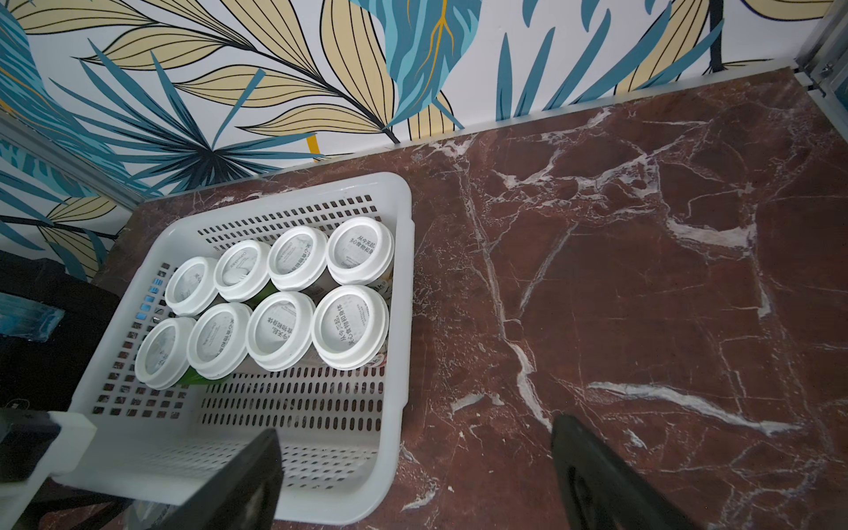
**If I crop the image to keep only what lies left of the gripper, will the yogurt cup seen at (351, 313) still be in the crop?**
Yes.

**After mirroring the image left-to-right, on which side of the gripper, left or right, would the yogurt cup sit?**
Right.

